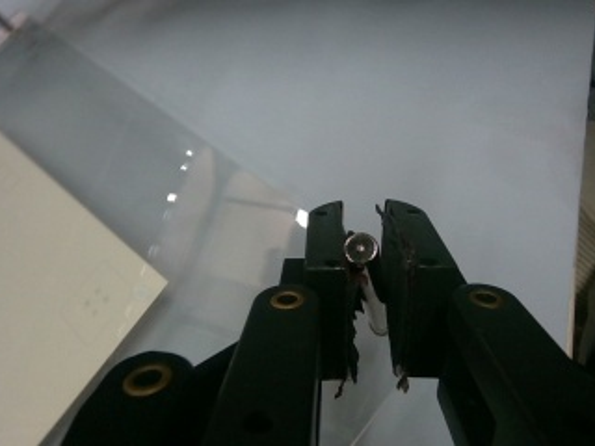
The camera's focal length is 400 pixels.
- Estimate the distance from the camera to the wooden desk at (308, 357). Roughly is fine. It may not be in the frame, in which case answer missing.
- missing
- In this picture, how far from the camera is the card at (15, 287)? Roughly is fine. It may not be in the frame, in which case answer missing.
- about 0.20 m
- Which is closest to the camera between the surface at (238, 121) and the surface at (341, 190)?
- the surface at (341, 190)
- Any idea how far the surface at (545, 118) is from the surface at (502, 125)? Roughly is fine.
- about 0.02 m
